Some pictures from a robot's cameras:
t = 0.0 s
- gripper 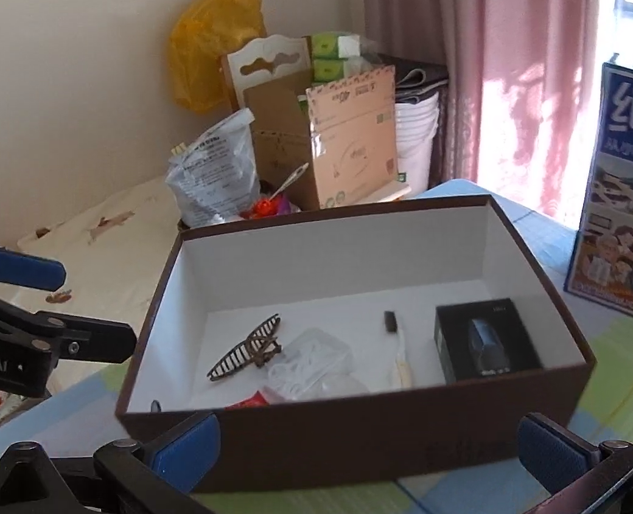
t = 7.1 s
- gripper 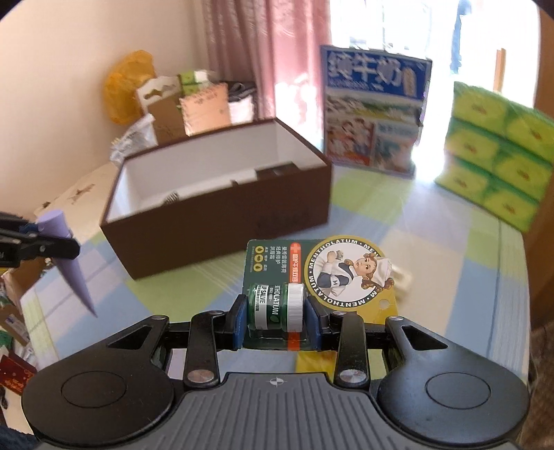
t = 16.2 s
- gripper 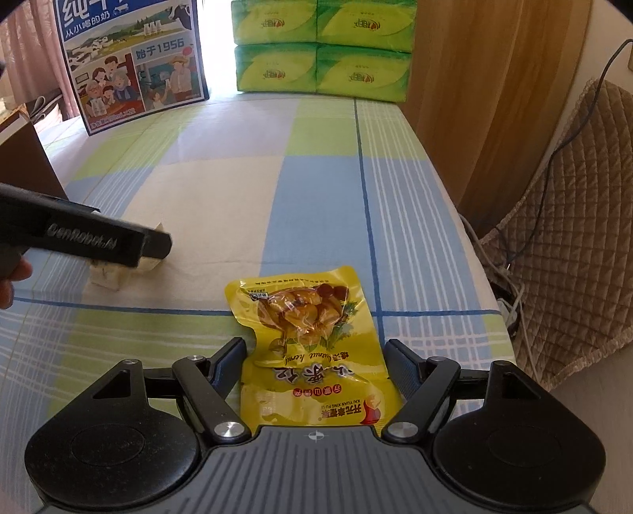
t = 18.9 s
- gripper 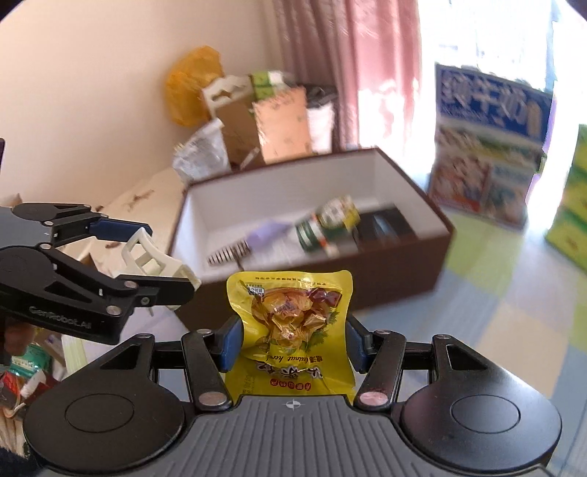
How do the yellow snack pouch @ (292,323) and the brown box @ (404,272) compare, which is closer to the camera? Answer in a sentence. Comparing the yellow snack pouch @ (292,323) with the brown box @ (404,272), the nearer to the camera is the yellow snack pouch.
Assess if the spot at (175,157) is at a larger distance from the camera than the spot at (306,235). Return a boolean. True
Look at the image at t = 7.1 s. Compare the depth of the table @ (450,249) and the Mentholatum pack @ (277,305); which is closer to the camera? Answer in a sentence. Of the table @ (450,249) and the Mentholatum pack @ (277,305), the lower depth value goes to the Mentholatum pack.
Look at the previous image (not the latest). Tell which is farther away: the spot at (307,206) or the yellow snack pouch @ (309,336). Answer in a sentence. Of the spot at (307,206) and the yellow snack pouch @ (309,336), the camera is farther from the spot at (307,206).
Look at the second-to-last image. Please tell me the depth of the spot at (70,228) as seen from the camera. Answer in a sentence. The depth of the spot at (70,228) is 0.1 metres.
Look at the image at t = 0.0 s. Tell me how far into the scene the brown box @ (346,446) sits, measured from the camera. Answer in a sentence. The brown box @ (346,446) is at a depth of 0.3 metres.
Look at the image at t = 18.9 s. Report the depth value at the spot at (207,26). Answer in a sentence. The z-distance from the camera to the spot at (207,26) is 1.2 metres.
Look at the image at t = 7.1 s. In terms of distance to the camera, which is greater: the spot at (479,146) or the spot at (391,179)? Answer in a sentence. Depth comparison of the spot at (479,146) and the spot at (391,179): the farther is the spot at (391,179).
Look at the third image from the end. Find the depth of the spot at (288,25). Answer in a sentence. The camera is separated from the spot at (288,25) by 1.2 metres.
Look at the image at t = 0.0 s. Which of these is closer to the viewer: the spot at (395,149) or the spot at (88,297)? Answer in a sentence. Comparing the spot at (395,149) with the spot at (88,297), the nearer to the camera is the spot at (88,297).
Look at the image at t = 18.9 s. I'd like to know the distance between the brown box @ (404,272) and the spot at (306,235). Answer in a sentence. The estimated distance from the spot at (306,235) to the brown box @ (404,272) is 0.2 metres.
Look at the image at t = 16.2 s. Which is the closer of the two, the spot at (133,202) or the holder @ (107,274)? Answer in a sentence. Of the spot at (133,202) and the holder @ (107,274), the shallower in depth is the holder @ (107,274).
